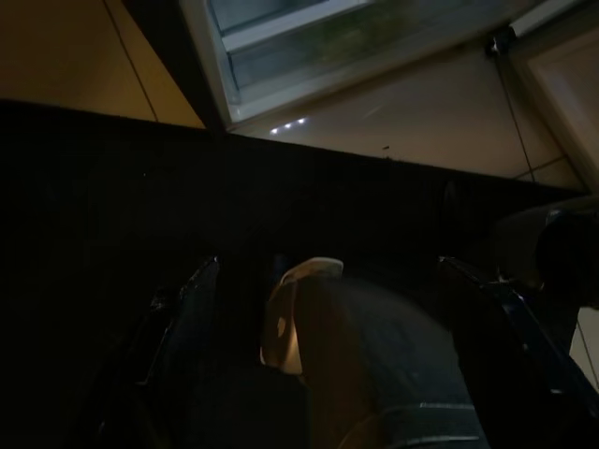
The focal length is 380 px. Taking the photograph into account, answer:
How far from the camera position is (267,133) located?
680 mm

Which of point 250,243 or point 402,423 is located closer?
point 402,423

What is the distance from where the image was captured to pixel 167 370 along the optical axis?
0.076m

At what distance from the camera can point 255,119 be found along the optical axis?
2.150ft

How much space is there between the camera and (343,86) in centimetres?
66.0

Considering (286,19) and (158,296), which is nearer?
(158,296)

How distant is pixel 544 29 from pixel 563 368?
0.773 meters

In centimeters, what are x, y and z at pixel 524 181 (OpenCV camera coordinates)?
(45.2, -8.7, 75.4)

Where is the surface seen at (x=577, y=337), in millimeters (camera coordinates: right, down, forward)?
(544, 220, 732)

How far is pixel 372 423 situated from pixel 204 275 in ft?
0.265

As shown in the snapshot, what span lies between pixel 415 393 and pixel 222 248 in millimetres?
556

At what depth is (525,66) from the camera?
2.263ft

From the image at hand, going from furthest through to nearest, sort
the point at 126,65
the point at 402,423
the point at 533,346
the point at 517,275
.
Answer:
the point at 126,65
the point at 517,275
the point at 402,423
the point at 533,346

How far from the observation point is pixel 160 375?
0.073 m

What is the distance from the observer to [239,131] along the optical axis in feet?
2.198

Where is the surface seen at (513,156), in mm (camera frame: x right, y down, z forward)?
(432, -140, 761)

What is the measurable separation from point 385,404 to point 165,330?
0.088m

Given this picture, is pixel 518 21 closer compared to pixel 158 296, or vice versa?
pixel 158 296

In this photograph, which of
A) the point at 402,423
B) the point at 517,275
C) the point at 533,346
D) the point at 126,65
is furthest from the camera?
the point at 126,65

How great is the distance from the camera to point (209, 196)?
2.163 feet

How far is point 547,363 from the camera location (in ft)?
0.225

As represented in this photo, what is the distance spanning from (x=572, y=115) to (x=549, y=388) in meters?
0.800

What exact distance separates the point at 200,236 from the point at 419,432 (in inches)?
22.87
